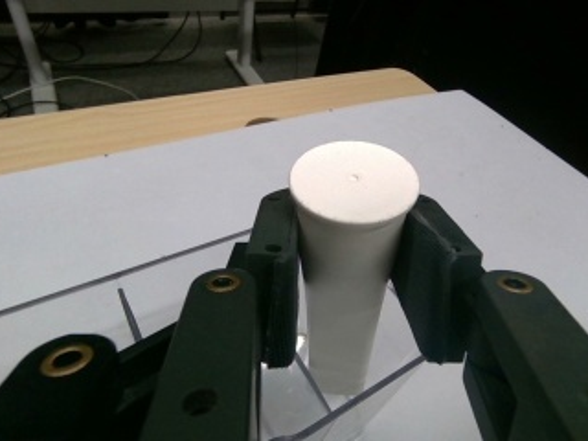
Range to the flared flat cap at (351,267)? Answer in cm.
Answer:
9.8 centimeters.
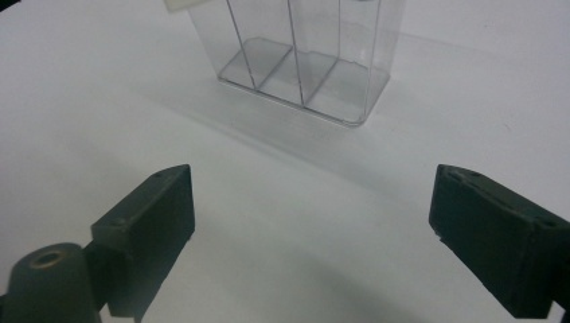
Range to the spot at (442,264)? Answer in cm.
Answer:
14.2 centimeters.
